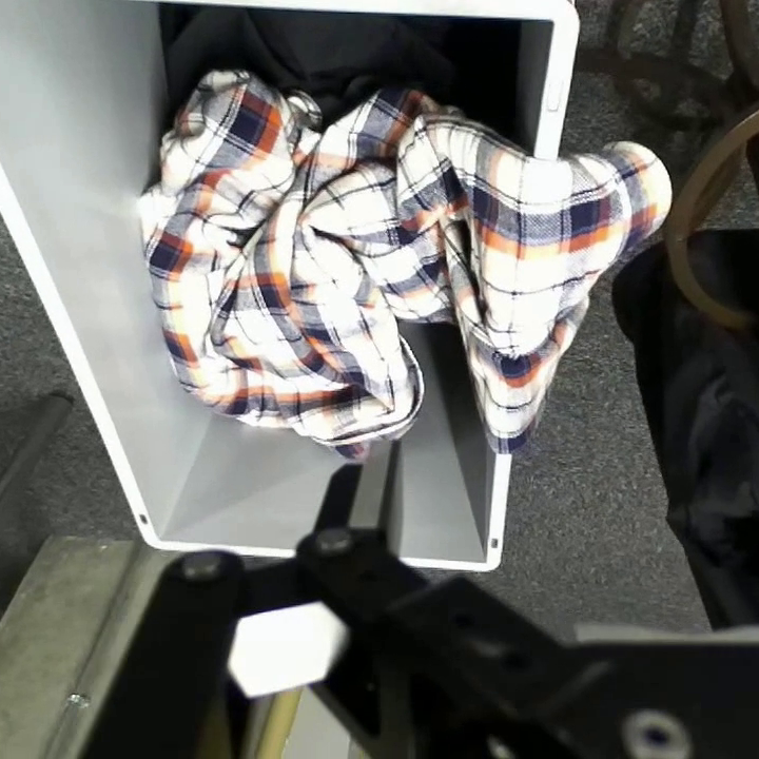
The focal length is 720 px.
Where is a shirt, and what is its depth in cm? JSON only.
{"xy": [377, 219], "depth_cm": 62.2}
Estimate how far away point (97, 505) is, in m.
2.048
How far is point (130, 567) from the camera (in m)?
2.088
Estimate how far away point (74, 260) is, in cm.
59.5
